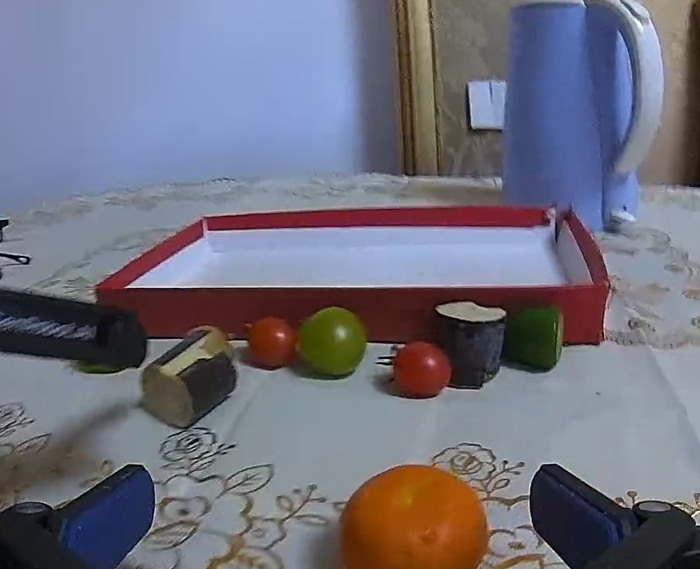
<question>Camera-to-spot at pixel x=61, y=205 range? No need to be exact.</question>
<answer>932 mm.</answer>
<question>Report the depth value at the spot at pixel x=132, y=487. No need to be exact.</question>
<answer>110 mm.</answer>
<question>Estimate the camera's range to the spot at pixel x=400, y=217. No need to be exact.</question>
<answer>501 mm.</answer>
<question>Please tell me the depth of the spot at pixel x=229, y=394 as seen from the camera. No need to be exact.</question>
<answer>285 mm.</answer>
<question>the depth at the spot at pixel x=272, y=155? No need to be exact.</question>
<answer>1218 mm.</answer>
